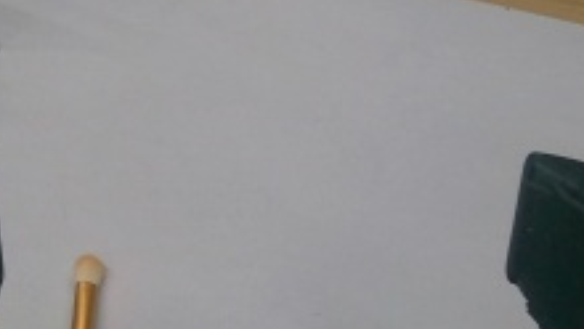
(1) The spot at (144, 99) further away than the spot at (168, 163)?
[1] Yes [2] No
Solution: 1
(2) Measure how far the spot at (33, 126) and the spot at (301, 107) are from each other.
[1] 14.4 cm [2] 10.1 cm [3] 5.0 cm [4] 7.1 cm
Solution: 1
(3) From where this photo was taken, how far away is the spot at (301, 107)?
[1] 16.8 cm [2] 59.3 cm [3] 8.9 cm [4] 31.5 cm
Solution: 4
(4) How far away from the viewer does the spot at (447, 205) sit?
[1] 216.8 cm [2] 107.4 cm [3] 53.2 cm [4] 26.3 cm
Solution: 4
